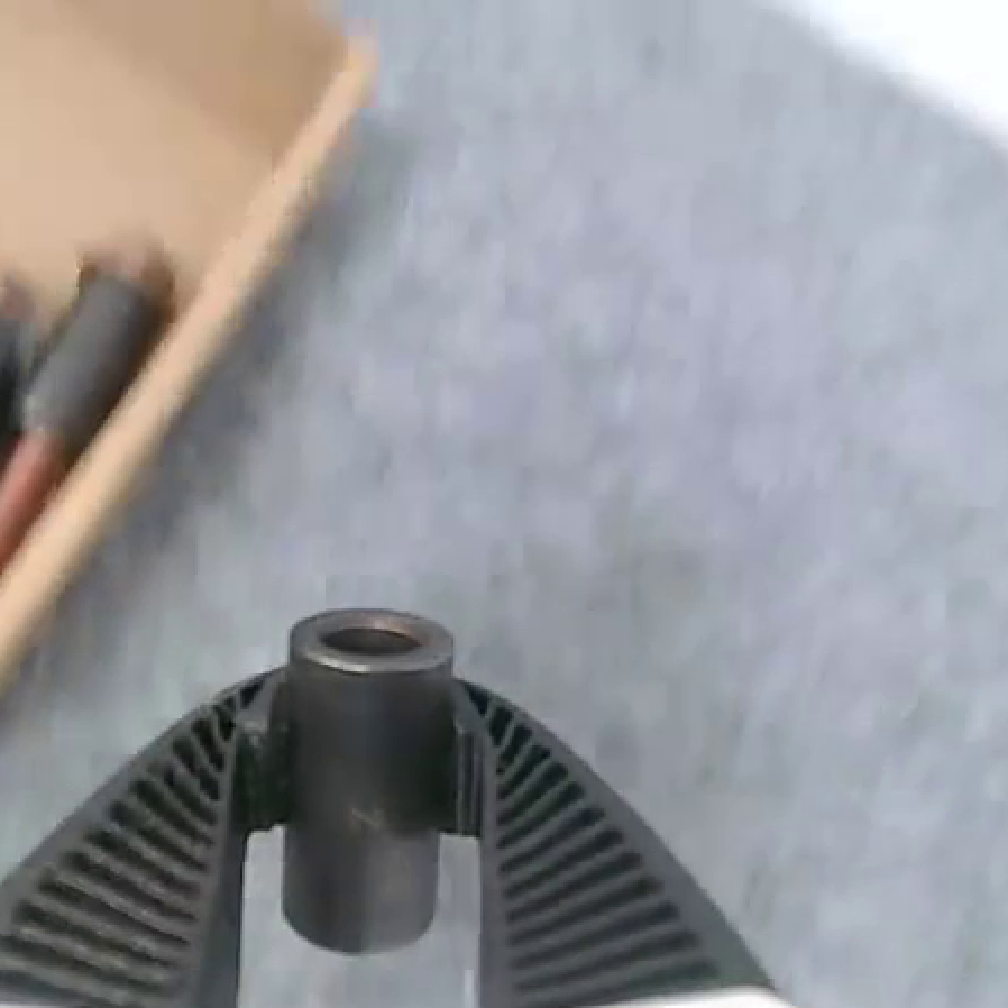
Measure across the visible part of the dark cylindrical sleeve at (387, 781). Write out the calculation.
Real span ≈ 2.1 cm
Opposite edges: (273, 778), (457, 783)
Span in the image = √((457 − 273)² + (783 − 778)²) = 184 px
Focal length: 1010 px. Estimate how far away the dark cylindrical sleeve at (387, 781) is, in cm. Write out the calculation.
Depth = focal length × real span / span in the image = 1010 × 2.1 / 184 = 11.5 cm
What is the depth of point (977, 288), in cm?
32.9
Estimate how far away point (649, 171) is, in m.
0.29
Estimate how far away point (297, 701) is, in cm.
11.2
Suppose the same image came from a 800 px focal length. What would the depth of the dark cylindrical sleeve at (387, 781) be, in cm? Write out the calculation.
Depth = focal length × real span / span in the image = 800 × 2.1 / 184 = 9.1 cm
